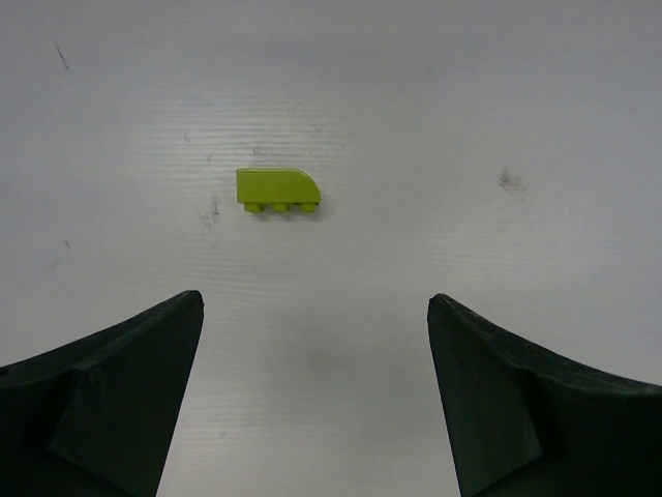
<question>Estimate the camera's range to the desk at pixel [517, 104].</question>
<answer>10.3 in</answer>
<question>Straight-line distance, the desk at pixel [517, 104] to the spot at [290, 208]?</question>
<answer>6.5 in</answer>
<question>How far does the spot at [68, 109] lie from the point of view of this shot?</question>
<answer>9.8 in</answer>
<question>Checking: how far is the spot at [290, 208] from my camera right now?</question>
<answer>9.5 in</answer>
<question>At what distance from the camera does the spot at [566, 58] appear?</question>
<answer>10.3 in</answer>
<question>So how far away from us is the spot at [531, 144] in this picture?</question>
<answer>10.4 in</answer>
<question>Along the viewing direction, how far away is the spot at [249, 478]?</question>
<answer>10.5 in</answer>
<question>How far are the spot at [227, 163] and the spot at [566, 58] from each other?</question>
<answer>9.1 in</answer>
